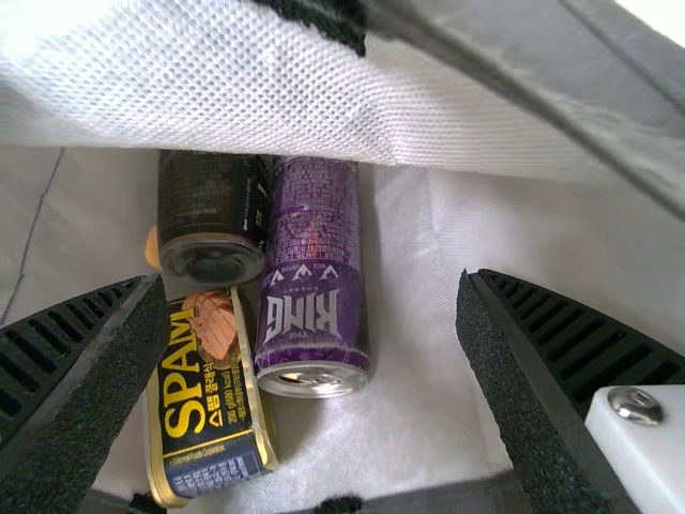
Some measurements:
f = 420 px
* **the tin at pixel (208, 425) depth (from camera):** 7.3 in
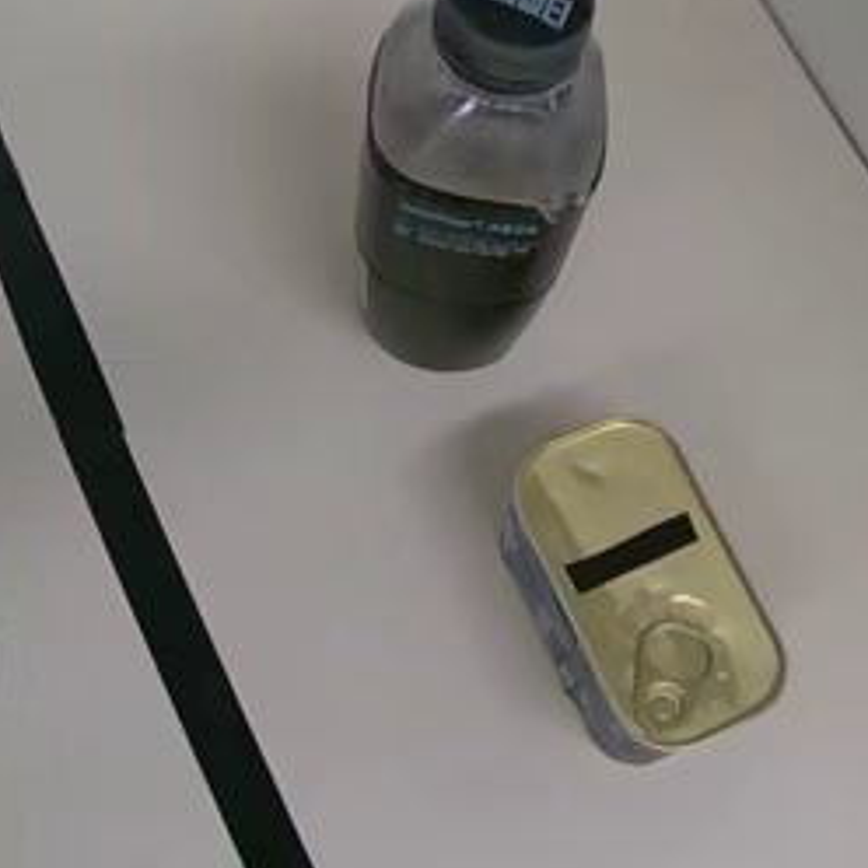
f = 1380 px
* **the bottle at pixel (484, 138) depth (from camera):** 14.2 in
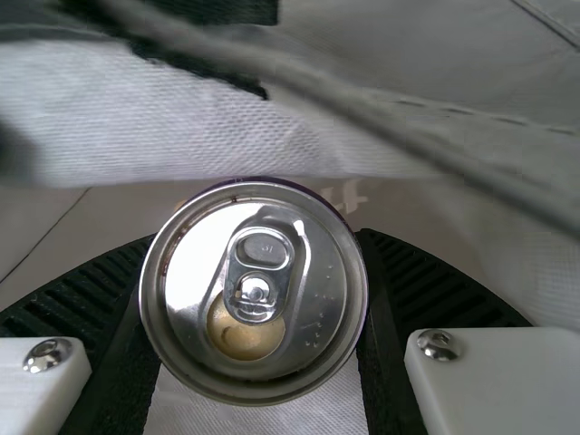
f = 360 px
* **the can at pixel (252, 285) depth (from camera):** 3.2 in
